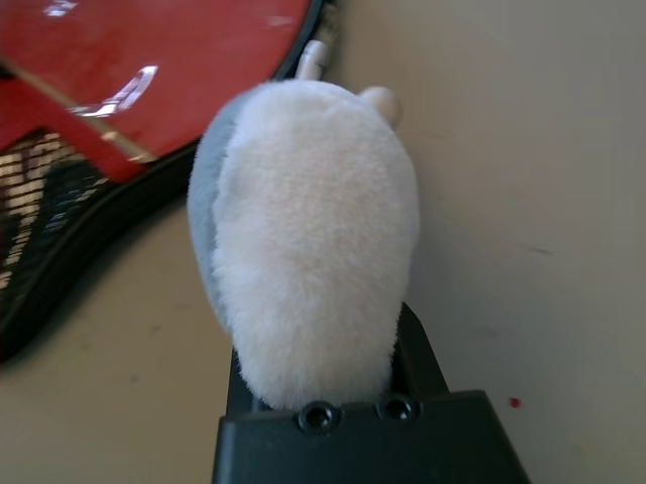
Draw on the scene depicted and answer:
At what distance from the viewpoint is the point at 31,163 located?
0.621ft

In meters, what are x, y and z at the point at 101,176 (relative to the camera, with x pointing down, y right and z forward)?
(-0.031, -0.103, 0.188)

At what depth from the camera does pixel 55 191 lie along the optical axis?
18.8 centimetres

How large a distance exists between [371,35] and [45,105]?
163 mm

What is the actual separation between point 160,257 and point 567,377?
0.21 m

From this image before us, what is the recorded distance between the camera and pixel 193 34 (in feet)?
0.64

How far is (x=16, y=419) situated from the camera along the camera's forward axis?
0.21 meters

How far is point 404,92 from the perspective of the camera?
0.20 meters

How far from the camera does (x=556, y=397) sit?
0.606ft

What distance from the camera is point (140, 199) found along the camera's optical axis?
0.20 meters

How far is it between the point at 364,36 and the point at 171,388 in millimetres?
203

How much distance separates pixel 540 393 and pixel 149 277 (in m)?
0.20

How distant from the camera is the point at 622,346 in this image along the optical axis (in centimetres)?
18.4

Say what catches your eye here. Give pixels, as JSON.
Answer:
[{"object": "fuzzy grey-white pouch", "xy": [313, 232]}]

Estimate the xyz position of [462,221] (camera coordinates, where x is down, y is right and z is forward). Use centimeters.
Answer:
(-1.0, 7.0, 19.2)
